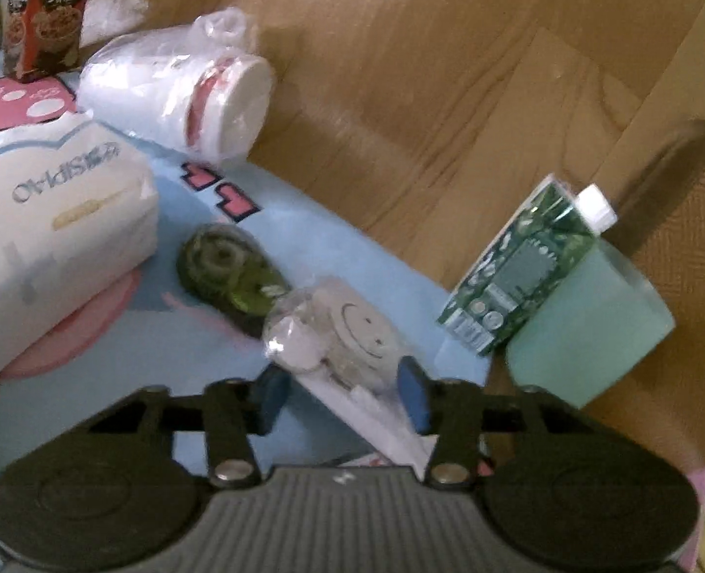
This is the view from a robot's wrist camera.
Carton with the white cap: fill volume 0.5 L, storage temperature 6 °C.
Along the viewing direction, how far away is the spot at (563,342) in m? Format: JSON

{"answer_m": 0.186}

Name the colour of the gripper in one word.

Black

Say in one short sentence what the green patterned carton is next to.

The green patterned carton is next to a mint-green cup.

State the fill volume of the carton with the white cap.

0.5 L

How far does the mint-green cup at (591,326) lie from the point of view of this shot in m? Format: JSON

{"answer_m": 0.174}

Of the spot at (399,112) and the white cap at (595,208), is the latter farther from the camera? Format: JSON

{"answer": false}

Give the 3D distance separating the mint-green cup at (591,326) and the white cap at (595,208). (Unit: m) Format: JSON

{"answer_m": 0.067}

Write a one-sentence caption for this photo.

A black gripper reaches over a blue mat scattered with packaged items, a carton and a cup.

